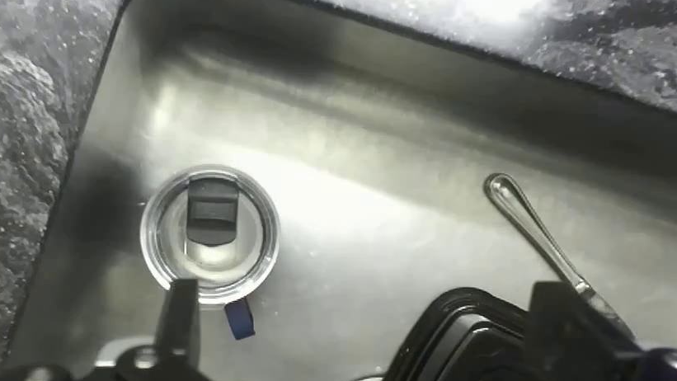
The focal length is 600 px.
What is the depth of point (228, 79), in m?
0.485
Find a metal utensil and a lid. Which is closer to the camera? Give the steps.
Metal utensil: pixel (505, 194), depth ≈ 47.6 cm
Lid: pixel (209, 220), depth ≈ 38.0 cm
Compare the depths: 38.0 < 47.6
Answer: lid
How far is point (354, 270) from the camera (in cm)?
48.4
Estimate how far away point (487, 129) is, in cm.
46.4
